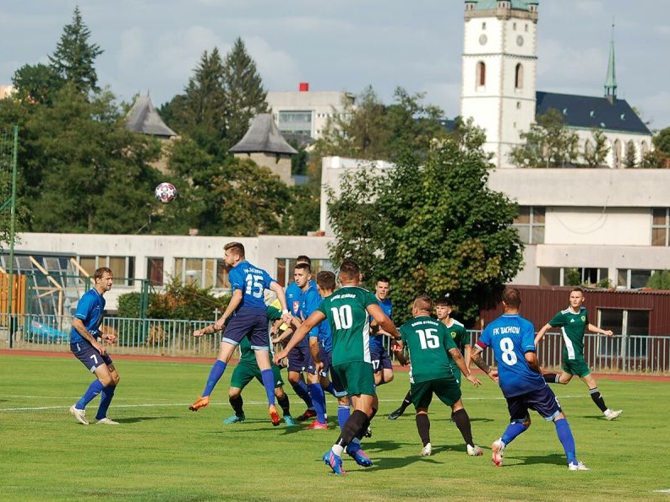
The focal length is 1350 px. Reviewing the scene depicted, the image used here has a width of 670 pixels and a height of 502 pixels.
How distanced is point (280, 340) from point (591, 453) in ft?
15.0

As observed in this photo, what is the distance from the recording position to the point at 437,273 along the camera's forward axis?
153 feet

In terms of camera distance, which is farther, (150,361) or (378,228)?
(378,228)

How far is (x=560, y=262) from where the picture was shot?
63.1m

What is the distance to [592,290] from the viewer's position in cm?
4750

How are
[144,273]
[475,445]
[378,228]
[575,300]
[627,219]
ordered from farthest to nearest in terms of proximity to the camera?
[144,273] → [627,219] → [378,228] → [575,300] → [475,445]

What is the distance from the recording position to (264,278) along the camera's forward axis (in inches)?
663

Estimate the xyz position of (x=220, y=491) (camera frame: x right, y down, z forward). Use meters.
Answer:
(-0.95, 2.00, 11.24)

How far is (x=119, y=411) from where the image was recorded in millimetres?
19407

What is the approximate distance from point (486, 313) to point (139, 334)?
42.0 feet

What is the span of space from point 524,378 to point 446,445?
7.85 feet

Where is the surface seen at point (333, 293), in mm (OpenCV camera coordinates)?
(-17, 422, 13500)

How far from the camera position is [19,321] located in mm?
43378

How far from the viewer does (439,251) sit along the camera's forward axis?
47124mm

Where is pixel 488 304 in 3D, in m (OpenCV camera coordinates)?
(5.49, 1.93, 48.22)

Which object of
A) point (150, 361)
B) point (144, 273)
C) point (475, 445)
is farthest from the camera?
point (144, 273)

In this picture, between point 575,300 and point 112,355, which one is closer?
point 575,300

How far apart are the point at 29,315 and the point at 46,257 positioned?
688 inches

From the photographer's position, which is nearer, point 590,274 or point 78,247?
point 590,274

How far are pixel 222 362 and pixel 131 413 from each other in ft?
9.40

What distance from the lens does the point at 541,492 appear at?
1174 centimetres

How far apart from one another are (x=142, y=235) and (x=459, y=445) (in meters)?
60.9

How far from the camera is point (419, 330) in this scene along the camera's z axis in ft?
46.8
